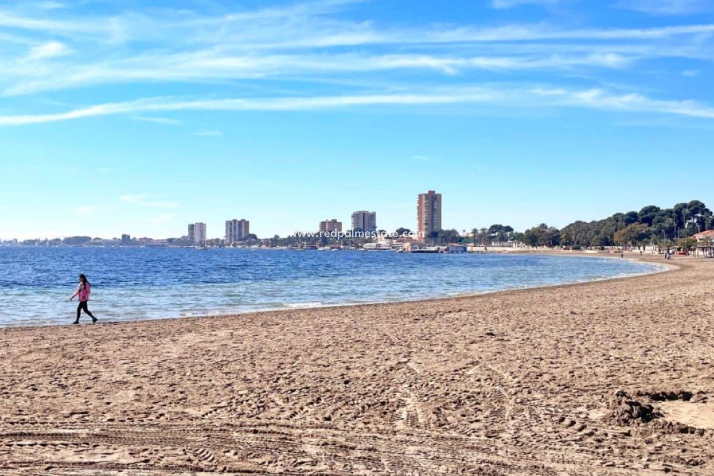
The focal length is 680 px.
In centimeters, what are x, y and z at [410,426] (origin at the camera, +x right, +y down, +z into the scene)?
(62, 216, 776)

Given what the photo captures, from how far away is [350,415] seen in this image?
826cm

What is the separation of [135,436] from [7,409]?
244cm

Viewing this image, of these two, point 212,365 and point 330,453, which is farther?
point 212,365

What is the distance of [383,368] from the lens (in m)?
11.7

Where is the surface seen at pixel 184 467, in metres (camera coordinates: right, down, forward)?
(-1.61, 2.15, 6.33)

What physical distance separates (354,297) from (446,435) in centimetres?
2616

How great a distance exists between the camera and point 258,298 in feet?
105

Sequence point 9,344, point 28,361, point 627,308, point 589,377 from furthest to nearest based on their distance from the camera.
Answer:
point 627,308, point 9,344, point 28,361, point 589,377

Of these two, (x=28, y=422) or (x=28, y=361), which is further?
(x=28, y=361)

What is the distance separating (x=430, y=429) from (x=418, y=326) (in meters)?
11.2

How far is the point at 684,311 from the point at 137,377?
17409 millimetres

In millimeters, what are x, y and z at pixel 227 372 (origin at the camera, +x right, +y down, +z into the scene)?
(-2216, 2303, 11611)

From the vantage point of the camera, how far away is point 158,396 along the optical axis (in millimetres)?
9501

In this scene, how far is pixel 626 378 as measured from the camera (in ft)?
34.3

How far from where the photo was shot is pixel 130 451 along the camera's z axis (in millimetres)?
6814

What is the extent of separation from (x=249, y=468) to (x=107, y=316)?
19.2m

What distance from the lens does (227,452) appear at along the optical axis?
679 centimetres

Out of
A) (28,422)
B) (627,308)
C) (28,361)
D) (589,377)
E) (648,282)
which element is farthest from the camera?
(648,282)

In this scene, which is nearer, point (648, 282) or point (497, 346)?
point (497, 346)

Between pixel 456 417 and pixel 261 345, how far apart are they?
764 cm

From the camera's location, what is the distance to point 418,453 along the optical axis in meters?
6.70

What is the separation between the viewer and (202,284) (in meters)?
44.9
